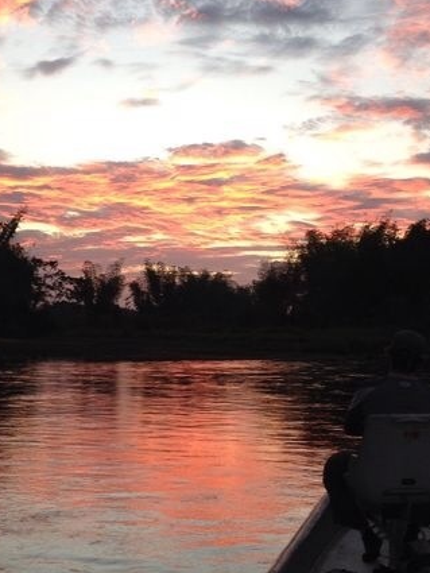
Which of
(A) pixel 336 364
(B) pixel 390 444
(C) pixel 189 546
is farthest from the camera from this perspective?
(A) pixel 336 364

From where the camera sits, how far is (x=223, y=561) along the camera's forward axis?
9671 millimetres

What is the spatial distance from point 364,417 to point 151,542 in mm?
5088

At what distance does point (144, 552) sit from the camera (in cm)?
1001

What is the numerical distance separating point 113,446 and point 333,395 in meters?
15.5

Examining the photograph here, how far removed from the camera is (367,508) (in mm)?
6297

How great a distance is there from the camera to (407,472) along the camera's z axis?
19.8 ft

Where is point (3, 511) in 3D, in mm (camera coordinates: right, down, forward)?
(-2690, 2864, 11986)

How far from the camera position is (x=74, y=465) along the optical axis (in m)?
16.1

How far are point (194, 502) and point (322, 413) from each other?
13.8 metres

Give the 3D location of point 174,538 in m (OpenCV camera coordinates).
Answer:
(-0.46, 2.86, 10.72)

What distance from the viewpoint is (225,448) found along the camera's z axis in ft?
61.1

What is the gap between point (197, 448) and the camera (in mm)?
18702

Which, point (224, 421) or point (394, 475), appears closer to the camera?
point (394, 475)

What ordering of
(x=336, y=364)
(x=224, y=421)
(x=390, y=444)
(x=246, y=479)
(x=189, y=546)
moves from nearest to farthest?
(x=390, y=444) → (x=189, y=546) → (x=246, y=479) → (x=224, y=421) → (x=336, y=364)

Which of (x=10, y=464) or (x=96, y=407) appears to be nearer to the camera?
(x=10, y=464)

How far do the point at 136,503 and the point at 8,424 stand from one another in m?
10.3

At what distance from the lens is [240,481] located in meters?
14.7

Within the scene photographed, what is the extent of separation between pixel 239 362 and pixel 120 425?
38234mm

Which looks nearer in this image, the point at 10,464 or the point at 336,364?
the point at 10,464

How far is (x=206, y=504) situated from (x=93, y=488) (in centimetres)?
197

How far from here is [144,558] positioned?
9.69 meters

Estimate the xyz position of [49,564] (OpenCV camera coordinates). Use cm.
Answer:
(-165, 277, 943)
